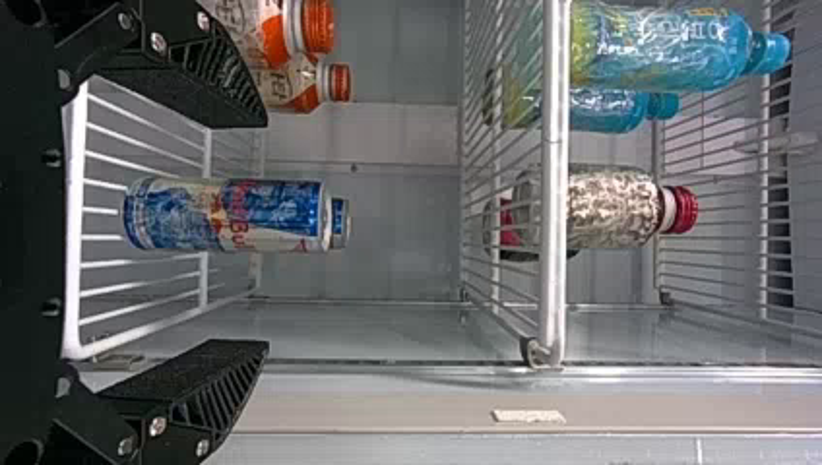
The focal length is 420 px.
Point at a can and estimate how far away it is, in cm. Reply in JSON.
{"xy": [235, 216], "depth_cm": 28.5}
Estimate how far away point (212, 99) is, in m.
0.150
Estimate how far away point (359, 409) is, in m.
0.217
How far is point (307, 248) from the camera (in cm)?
30.2
